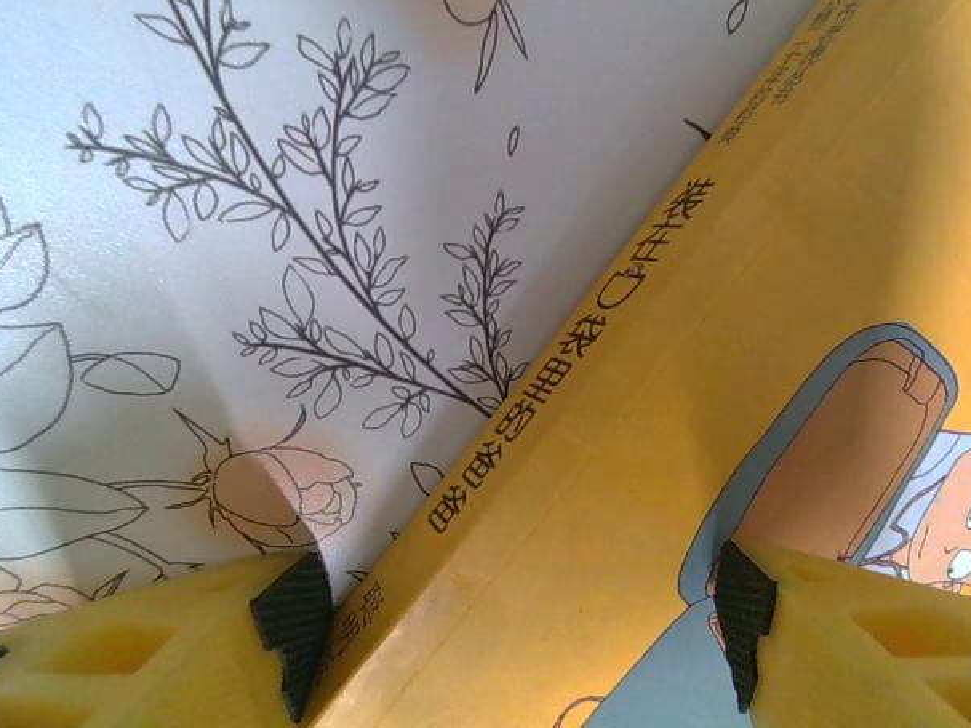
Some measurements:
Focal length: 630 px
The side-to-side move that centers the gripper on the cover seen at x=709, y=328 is twenty-four millimetres to the right.
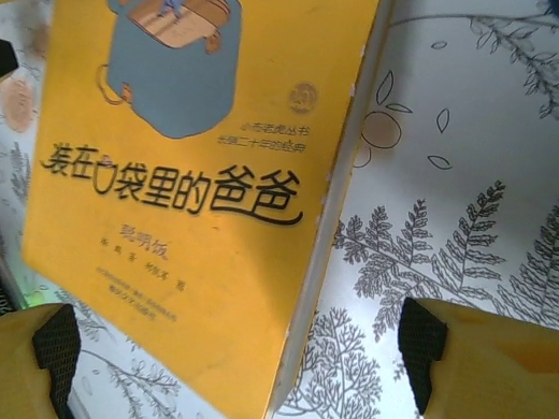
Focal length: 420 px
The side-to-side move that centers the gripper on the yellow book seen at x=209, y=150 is nine millimetres to the left.
